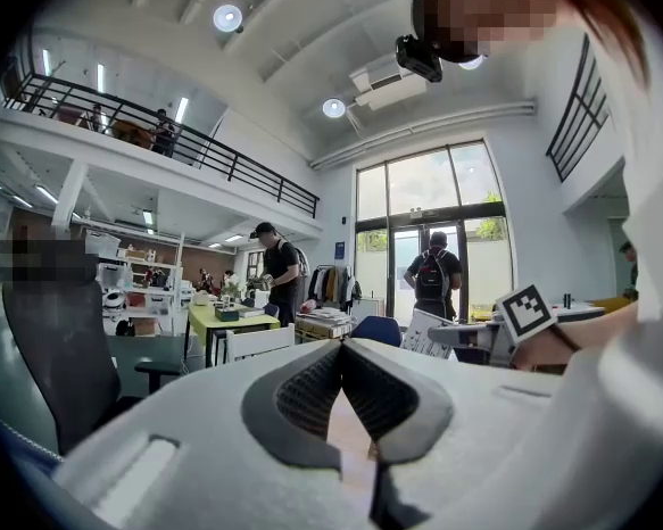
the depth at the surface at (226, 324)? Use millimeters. 1154 mm
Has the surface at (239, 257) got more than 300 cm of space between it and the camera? yes
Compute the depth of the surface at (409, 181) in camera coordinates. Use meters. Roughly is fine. 3.77 m
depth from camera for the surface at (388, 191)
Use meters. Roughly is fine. 4.08 m
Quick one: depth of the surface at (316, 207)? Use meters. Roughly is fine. 5.12 m
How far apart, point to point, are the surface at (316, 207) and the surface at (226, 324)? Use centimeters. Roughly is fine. 456 cm
